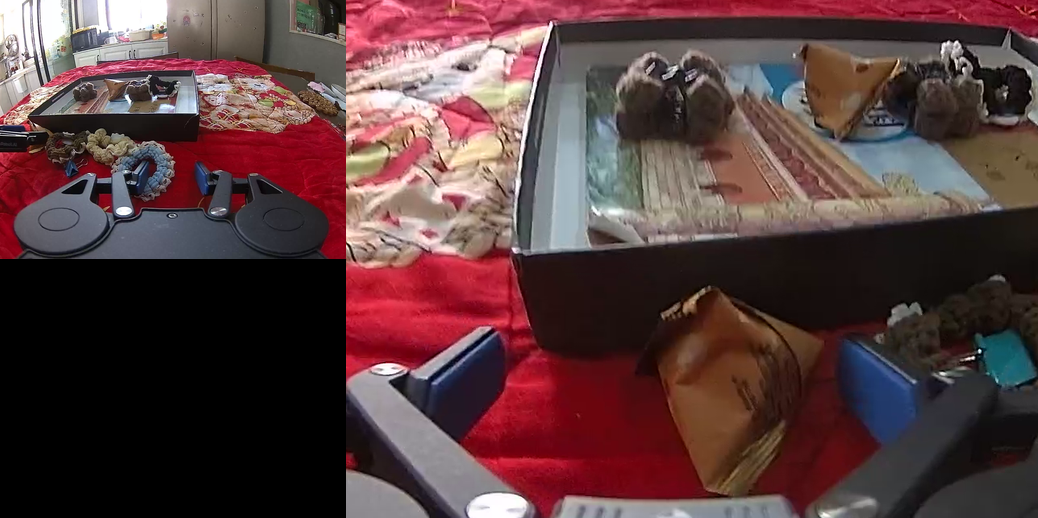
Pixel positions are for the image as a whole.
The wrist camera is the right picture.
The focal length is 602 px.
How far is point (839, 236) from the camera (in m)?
0.170
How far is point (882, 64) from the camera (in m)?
0.295
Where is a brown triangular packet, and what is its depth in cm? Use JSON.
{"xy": [845, 84], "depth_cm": 28.8}
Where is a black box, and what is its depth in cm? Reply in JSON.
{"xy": [845, 281], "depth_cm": 18.1}
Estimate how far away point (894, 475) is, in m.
0.067
